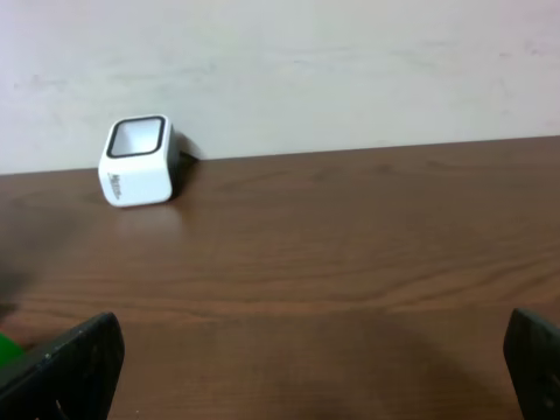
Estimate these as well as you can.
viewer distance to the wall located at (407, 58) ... 51.3 cm
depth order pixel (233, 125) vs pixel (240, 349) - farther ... pixel (233, 125)
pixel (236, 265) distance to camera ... 38.4 cm
